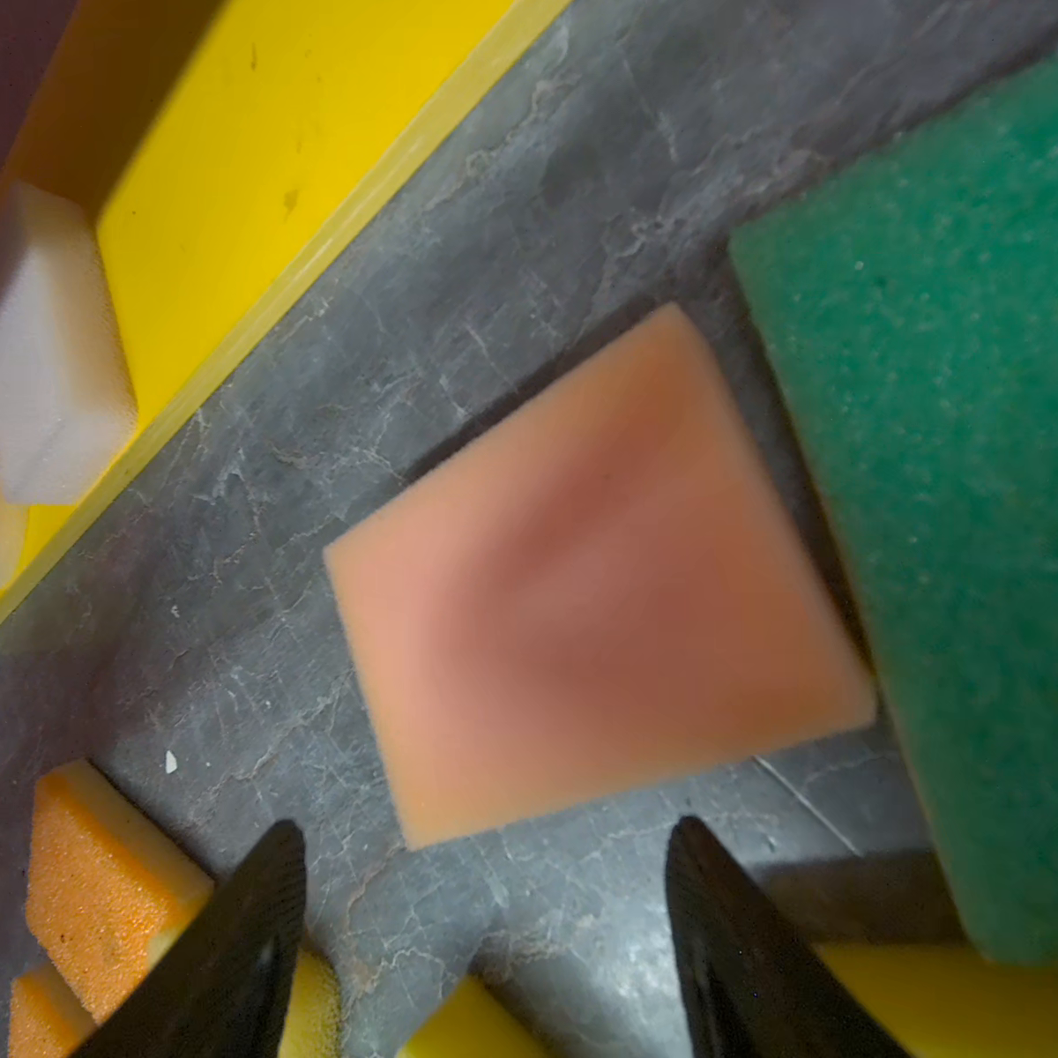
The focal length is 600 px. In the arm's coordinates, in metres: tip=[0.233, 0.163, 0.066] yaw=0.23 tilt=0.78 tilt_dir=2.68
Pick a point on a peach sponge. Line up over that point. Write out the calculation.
Peach sponge: pixel (595, 578)
Going straight down, the gripper lands at: (549, 791)
Offset right in the picture: about 0.009 m
Offset up in the picture: about 0.040 m
Picture right, in the arm's axes = (cos(yaw), sin(yaw)) = (cos(0.23), sin(0.23)) = (0.974, 0.228)
Picture up, in the arm's axes = (-sin(yaw), cos(yaw)) = (-0.228, 0.974)
Move = offset right * picture right + offset up * picture up = 0.009 * (0.974, 0.228) + 0.040 * (-0.228, 0.974) = (0.000, 0.041) m
Target = tip + move = (0.233, 0.163) + (0.000, 0.041) = (0.233, 0.204) m
Length of the move = sqrt(0.000^2 + 0.041^2) = 0.041 m
Lined up before moving (within 0.02 m)? 0.041 >= 0.02, so no
